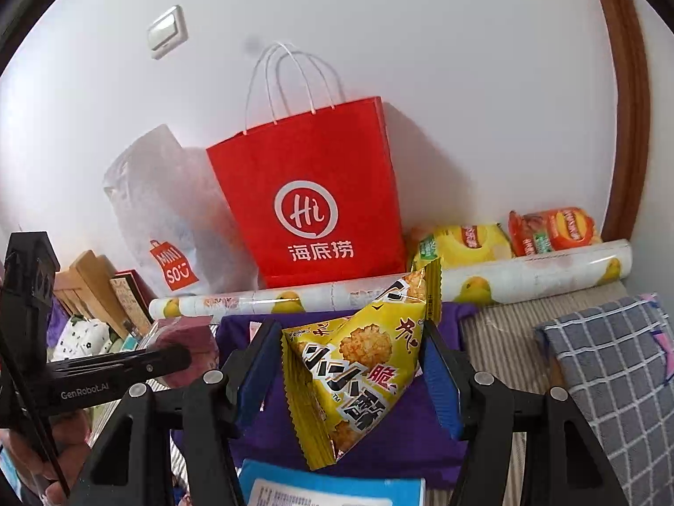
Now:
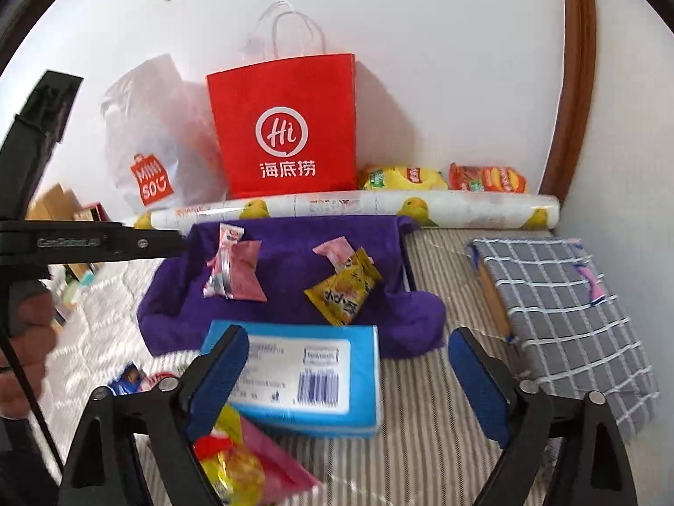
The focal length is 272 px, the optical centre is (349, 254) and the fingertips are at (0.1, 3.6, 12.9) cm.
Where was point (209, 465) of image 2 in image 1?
out of view
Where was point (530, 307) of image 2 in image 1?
[604, 415]
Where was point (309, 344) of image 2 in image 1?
[346, 501]
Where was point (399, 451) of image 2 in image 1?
out of view
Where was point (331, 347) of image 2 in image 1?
out of view
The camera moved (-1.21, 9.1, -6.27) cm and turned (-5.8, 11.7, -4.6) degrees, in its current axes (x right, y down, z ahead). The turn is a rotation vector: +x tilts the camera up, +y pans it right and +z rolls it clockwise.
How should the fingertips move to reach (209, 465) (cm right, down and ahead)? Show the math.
In image 1: out of view, so can't triangulate
Depth ≈ 11.8 cm
Right of the camera ≈ -9.1 cm
Down from the camera ≈ 13.8 cm
From the fingertips = (right, down, depth) - fingertips = (-9.1, 13.8, 11.8) - (0.1, 3.6, 12.9) = (-9.2, 10.2, -1.1) cm
Between the fingers? no
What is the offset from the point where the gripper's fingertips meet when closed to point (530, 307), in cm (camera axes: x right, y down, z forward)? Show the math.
In image 1: (604, 415)
Lens distortion: too large to triangulate
Depth ≈ 25.3 cm
Right of the camera ≈ 20.5 cm
Down from the camera ≈ 6.0 cm
From the fingertips = (right, down, depth) - fingertips = (20.5, 6.0, 25.3) - (0.1, 3.6, 12.9) = (20.4, 2.4, 12.4) cm
Between the fingers? no
